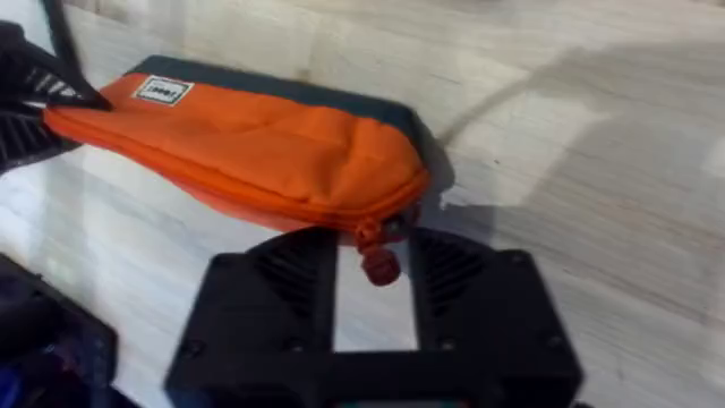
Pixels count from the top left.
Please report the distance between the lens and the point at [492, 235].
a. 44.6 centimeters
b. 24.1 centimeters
b
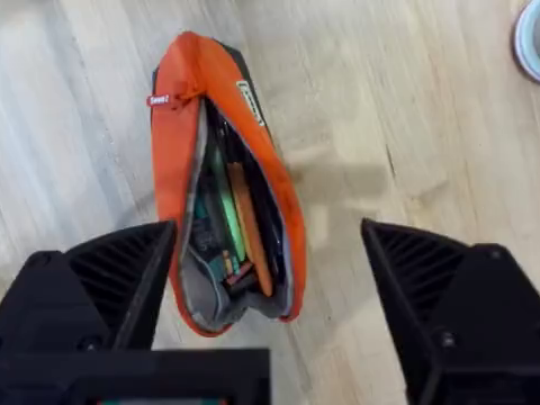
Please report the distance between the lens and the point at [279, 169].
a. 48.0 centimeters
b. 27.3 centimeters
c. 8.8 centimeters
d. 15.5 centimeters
b
